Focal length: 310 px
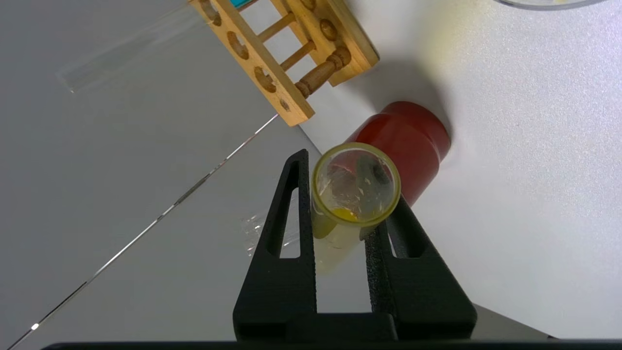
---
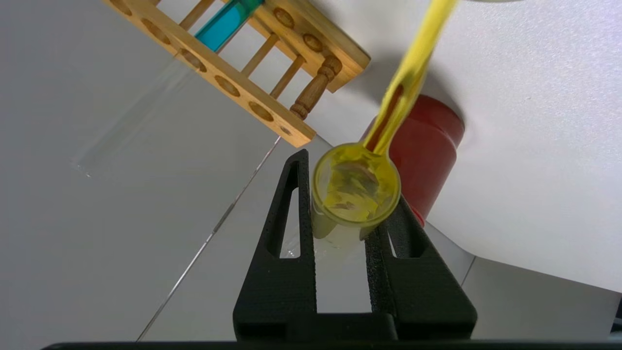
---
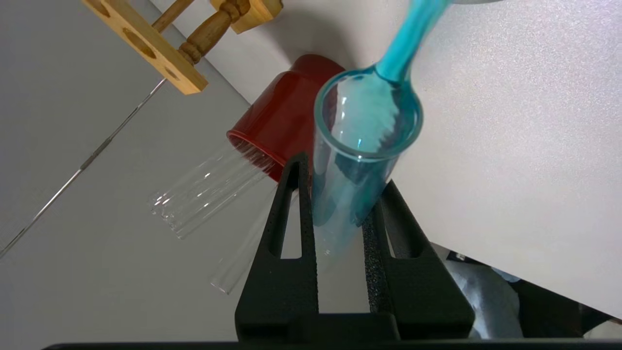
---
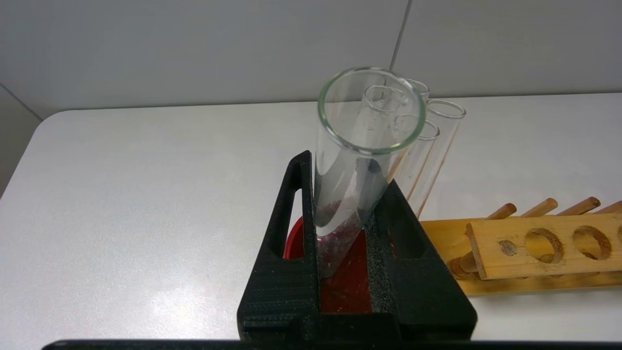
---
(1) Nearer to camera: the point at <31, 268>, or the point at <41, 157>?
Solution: the point at <31, 268>
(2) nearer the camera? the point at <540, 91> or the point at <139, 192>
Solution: the point at <139, 192>
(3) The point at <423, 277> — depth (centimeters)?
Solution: approx. 7.5 centimeters
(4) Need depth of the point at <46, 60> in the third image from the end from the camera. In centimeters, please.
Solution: approx. 36.4 centimeters
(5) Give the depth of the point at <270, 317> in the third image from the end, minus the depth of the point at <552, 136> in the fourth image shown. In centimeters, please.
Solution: -27.4 centimeters
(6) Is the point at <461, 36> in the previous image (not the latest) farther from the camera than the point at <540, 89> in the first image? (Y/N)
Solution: N
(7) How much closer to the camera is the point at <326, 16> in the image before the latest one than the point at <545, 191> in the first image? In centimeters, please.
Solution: 3.2 centimeters
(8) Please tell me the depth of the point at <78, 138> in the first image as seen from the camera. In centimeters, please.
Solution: approx. 35.7 centimeters
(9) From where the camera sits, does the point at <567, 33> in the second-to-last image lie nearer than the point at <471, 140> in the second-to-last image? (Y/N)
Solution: Y
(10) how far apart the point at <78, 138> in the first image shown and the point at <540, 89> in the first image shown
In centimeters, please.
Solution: approx. 43.9 centimeters
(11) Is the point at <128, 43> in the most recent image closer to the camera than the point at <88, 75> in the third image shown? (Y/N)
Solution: Y
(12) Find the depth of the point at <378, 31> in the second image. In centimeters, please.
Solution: approx. 22.3 centimeters
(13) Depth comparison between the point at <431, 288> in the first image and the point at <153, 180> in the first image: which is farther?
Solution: the point at <153, 180> in the first image
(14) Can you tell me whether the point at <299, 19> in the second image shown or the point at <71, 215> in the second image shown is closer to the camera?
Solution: the point at <299, 19> in the second image shown
